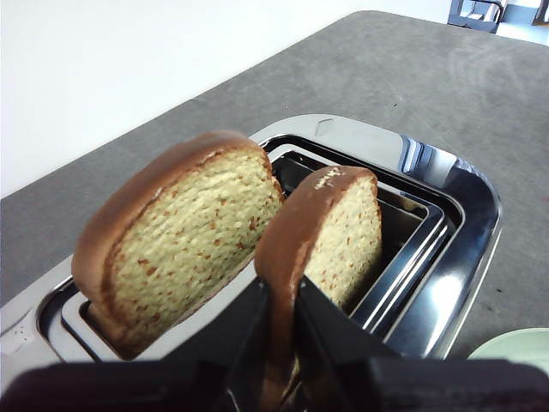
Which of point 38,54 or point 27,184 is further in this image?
point 27,184

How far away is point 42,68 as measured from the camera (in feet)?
1.573

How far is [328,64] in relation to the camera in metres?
0.758

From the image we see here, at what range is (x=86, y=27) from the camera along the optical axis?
1.636ft

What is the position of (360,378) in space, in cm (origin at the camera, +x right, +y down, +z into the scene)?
(1.2, 2.7, 6.1)

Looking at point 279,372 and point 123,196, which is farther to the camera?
point 123,196

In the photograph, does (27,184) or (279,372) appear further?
(27,184)

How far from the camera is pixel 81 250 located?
0.497 ft

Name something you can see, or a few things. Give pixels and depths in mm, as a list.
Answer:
- bread (184, 245): 172 mm
- narrower round-topped speckled slice (330, 233): 133 mm

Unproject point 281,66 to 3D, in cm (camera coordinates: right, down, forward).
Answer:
(0.2, -27.4, 76.3)

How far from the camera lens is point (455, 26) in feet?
2.829

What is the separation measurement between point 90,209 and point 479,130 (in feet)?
1.787

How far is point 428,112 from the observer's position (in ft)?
2.012

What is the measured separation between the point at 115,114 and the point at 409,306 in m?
0.549

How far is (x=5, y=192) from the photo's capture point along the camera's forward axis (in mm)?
511

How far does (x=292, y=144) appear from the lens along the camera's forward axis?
0.247 meters

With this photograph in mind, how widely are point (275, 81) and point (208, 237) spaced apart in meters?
0.589

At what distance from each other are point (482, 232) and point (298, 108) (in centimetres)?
49.5
